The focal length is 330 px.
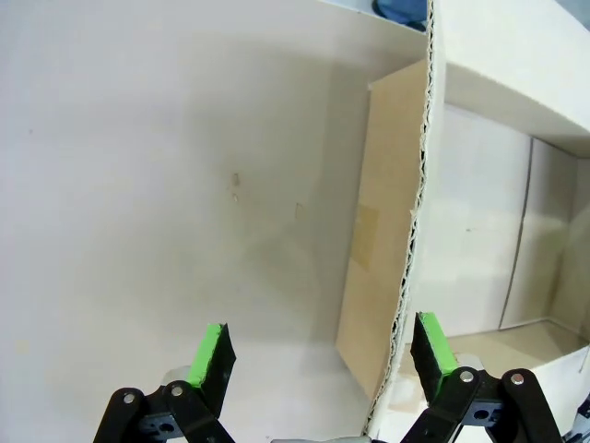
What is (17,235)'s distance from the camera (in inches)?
8.90

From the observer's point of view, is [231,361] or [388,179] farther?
[388,179]

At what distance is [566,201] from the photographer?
35.7 cm

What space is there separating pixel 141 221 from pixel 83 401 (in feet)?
0.684

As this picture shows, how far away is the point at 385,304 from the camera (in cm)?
22.6

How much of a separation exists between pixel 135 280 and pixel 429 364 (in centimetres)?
23.7

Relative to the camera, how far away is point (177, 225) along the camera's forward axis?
259 mm

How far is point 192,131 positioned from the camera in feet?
0.815

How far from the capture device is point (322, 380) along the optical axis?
1.034 feet

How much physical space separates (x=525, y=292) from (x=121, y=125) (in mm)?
490

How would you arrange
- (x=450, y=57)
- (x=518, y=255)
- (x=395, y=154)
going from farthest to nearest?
(x=518, y=255), (x=395, y=154), (x=450, y=57)

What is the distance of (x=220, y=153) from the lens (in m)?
0.257

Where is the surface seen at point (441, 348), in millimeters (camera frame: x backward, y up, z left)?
(-107, -44, -53)

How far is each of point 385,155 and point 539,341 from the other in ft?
1.049

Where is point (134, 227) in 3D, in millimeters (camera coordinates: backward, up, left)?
(-251, -1, 130)

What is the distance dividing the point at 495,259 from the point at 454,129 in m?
0.159

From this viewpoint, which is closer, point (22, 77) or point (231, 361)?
point (231, 361)

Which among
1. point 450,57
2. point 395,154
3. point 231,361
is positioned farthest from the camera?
point 395,154

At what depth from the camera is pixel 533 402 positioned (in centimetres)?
7.0

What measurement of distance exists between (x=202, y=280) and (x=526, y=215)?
37.1 cm

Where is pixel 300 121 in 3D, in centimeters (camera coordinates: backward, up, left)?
(-26.6, 8.6, -0.4)

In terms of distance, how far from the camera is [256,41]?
245mm

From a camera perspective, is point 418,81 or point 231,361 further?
point 418,81
